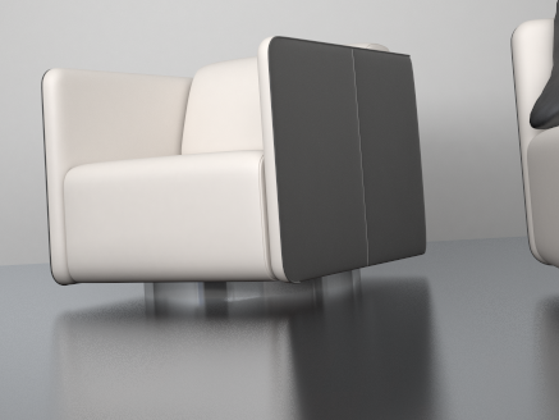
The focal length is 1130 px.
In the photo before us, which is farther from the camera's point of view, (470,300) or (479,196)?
(479,196)

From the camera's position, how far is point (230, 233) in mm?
2827

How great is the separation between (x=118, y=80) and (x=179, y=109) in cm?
32

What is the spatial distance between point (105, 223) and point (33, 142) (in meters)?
2.15

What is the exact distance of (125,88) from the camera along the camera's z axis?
3373 mm

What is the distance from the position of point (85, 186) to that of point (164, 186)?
0.27 metres

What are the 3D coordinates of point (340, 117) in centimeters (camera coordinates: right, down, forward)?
(17, -25, 304)

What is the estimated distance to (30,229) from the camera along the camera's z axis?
16.6ft

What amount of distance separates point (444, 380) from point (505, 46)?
337 cm

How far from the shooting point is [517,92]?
2.83 metres

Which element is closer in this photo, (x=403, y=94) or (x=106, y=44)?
(x=403, y=94)

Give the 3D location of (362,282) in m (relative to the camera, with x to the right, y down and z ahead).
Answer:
(0.23, 0.20, 3.23)

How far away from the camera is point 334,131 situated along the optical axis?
3003 mm

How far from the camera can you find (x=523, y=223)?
4.84 metres

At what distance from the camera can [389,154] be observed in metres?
3.29

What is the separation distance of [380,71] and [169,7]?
1930mm

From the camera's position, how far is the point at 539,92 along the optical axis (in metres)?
2.80

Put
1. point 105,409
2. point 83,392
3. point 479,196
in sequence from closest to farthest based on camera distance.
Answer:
1. point 105,409
2. point 83,392
3. point 479,196

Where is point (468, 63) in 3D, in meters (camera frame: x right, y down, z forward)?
(0.81, -0.63, 4.83)

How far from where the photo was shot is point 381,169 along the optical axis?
3.24m

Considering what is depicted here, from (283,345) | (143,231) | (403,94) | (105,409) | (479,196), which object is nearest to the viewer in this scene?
(105,409)

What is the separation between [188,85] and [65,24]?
158cm
